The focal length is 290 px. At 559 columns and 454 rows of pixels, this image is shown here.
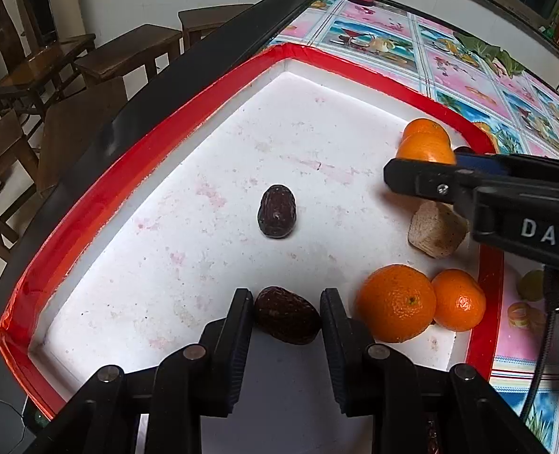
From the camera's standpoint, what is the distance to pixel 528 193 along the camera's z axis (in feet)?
0.229

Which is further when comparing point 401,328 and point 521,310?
point 521,310

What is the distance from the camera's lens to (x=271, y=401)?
0.361ft

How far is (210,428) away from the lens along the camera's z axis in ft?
0.329

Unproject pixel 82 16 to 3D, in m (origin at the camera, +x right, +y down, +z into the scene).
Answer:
(-1.264, -1.327, 1.156)

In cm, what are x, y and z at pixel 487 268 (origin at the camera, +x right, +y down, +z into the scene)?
(12.3, 2.5, 13.9)

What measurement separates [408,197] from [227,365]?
0.501 feet

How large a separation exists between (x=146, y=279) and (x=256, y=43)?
275mm

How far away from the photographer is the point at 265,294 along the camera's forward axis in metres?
0.118

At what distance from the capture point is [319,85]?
0.777 feet

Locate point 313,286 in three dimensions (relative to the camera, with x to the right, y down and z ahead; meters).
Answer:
(0.017, 0.029, 0.140)

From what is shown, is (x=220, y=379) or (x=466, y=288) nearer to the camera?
(x=220, y=379)

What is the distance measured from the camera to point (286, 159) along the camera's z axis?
0.182m

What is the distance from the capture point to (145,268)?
5.27 inches

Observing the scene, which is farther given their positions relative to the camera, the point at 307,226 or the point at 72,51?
the point at 72,51

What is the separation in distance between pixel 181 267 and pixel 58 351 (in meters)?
0.082

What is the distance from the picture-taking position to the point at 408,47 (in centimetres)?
33.8

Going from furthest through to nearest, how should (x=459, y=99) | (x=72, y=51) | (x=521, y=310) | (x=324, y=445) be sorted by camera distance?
(x=72, y=51)
(x=459, y=99)
(x=521, y=310)
(x=324, y=445)

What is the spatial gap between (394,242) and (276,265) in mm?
70

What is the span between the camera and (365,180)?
18.0 cm

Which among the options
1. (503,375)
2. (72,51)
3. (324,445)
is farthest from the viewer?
(72,51)

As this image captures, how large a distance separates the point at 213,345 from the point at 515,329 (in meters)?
0.190

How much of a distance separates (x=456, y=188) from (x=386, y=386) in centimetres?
8.5
